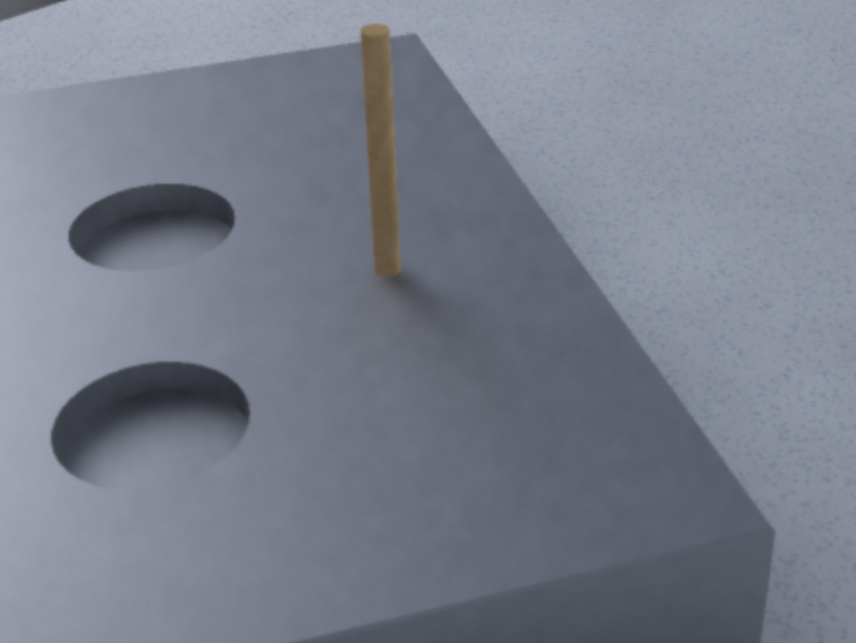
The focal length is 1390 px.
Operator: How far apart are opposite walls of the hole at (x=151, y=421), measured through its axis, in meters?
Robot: 0.032
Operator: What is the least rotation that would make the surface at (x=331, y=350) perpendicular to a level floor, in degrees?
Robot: 90
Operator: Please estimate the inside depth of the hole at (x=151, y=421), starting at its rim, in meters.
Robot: 0.006
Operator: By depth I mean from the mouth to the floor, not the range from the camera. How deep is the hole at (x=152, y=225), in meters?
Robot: 0.007
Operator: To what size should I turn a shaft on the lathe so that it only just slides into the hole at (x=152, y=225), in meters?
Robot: 0.033
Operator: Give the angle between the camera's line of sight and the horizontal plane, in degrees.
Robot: 36
